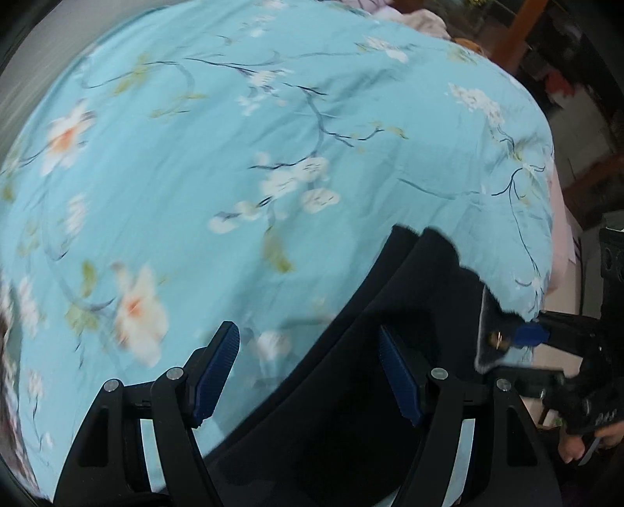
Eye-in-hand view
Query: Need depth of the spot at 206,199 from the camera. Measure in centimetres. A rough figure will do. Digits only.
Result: 15
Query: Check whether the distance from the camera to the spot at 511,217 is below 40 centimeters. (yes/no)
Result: yes
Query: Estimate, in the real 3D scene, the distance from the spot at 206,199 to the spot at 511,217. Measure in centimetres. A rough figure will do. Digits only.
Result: 26
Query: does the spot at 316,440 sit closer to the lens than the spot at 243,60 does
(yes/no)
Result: yes
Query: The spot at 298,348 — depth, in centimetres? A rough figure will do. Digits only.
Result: 13
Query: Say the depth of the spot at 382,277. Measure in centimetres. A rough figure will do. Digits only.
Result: 13
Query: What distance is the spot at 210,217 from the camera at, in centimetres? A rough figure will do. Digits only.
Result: 15
